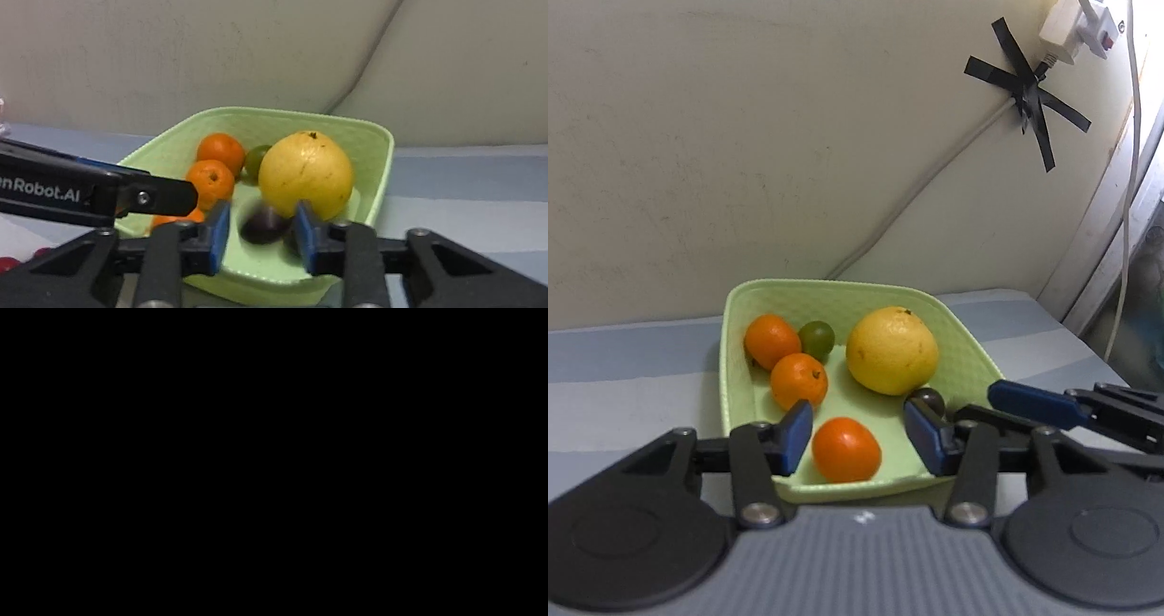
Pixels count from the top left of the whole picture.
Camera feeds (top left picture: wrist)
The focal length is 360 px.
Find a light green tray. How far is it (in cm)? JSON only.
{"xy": [380, 180], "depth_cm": 21.0}
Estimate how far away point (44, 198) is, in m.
0.100
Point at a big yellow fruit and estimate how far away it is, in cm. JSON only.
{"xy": [306, 173], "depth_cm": 22.9}
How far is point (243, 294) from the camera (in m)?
0.164
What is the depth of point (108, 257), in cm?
7.7
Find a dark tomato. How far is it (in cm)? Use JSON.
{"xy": [264, 225], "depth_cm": 23.8}
